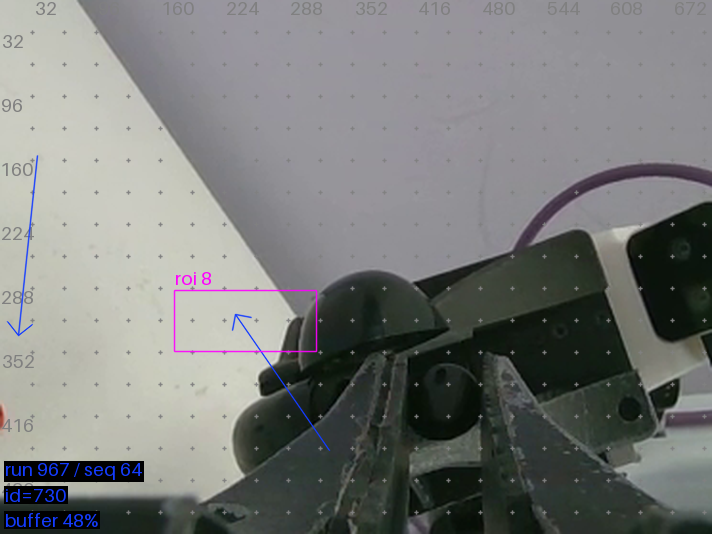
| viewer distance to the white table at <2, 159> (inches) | 22 |
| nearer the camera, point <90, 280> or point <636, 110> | point <90, 280> |
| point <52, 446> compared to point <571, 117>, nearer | point <52, 446> |
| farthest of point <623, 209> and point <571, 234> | point <623, 209> |
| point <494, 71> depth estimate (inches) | 28 |
